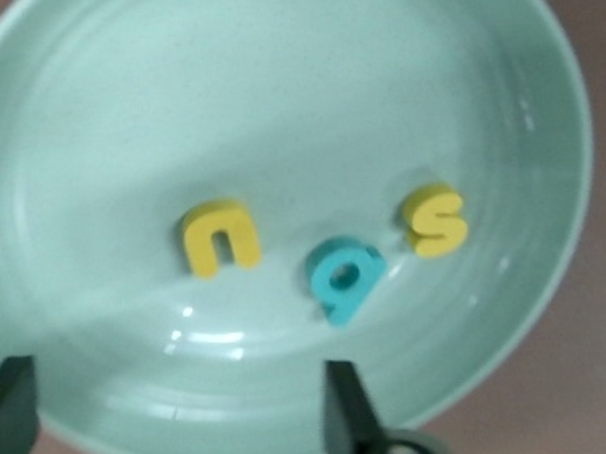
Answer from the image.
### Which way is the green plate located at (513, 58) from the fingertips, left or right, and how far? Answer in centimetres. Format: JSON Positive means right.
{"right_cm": 9.7}

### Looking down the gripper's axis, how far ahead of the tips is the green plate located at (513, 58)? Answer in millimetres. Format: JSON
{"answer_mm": 32}

